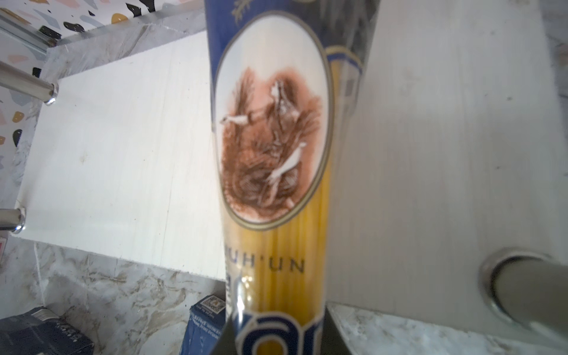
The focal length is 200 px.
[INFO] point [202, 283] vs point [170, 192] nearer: point [170, 192]
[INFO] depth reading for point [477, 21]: 10.8 cm
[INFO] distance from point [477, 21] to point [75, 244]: 35.4 cm
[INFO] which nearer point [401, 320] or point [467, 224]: point [467, 224]
